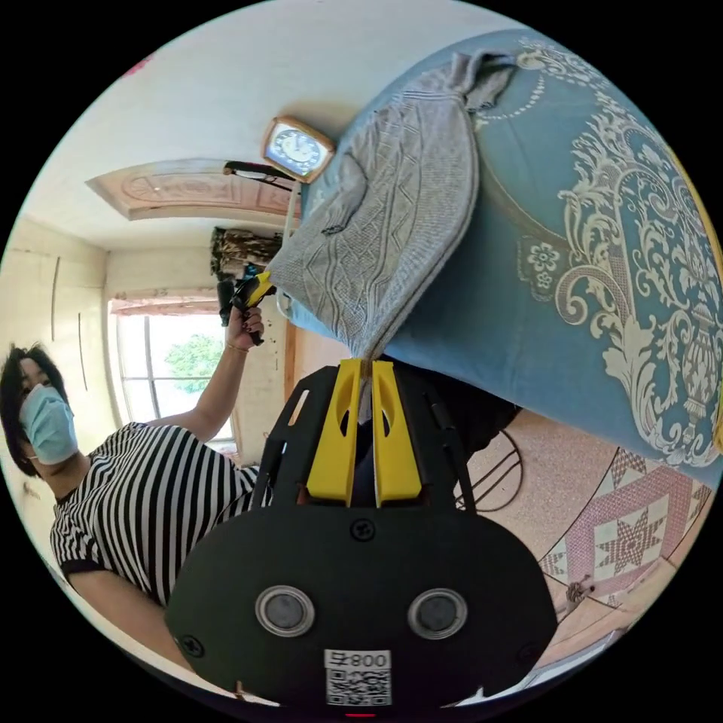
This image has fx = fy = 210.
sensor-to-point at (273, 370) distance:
10 feet
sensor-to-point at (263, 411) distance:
10 feet
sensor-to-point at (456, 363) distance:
1 foot
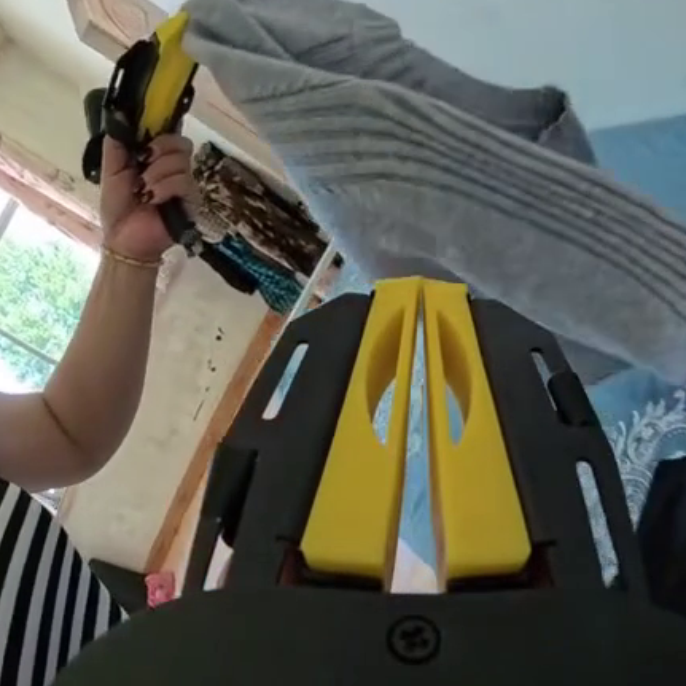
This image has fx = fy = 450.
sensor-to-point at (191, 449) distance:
12 feet
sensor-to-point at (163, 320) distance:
11 feet
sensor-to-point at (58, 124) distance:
8 feet
